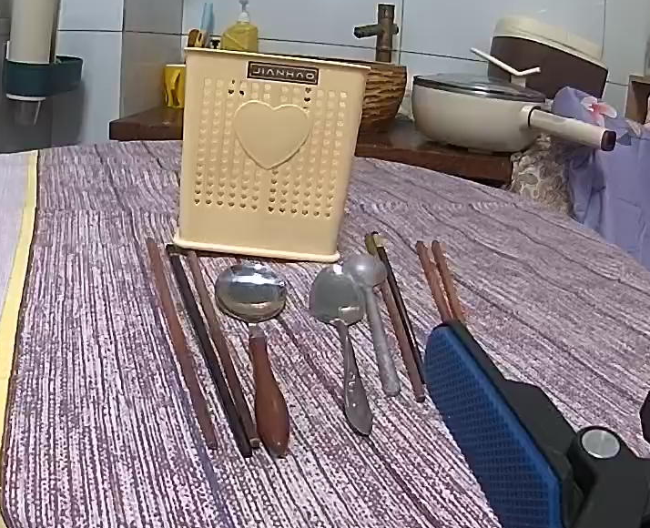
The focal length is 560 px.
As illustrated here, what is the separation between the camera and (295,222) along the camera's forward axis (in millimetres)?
430

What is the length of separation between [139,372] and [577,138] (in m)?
0.856

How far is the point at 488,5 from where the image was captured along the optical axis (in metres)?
1.330

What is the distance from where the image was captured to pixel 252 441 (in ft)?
0.788

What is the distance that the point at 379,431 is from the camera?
0.263 m

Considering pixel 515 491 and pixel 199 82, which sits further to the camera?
pixel 199 82

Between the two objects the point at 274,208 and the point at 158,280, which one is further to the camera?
the point at 274,208

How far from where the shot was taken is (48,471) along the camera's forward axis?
0.644ft

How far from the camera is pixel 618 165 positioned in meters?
0.935

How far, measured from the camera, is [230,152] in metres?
0.403

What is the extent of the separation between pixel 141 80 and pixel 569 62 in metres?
0.988

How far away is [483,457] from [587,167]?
3.217ft

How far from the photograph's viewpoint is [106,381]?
0.862 feet

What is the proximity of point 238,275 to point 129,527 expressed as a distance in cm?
20.2

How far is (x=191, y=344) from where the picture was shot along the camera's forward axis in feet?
1.025

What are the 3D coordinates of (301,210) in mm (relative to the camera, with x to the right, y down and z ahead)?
(-18, -41, 428)

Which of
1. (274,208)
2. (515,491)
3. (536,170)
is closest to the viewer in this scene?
(515,491)

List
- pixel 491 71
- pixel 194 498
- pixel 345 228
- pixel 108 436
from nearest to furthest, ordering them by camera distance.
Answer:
1. pixel 194 498
2. pixel 108 436
3. pixel 345 228
4. pixel 491 71

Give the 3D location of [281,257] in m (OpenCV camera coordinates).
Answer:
(-0.034, -0.005, 0.439)

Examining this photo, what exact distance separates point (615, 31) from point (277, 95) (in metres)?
1.384

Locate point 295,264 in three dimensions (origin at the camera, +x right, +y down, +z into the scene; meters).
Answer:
(-0.023, 0.000, 0.437)

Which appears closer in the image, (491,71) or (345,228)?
(345,228)

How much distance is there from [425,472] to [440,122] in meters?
0.886
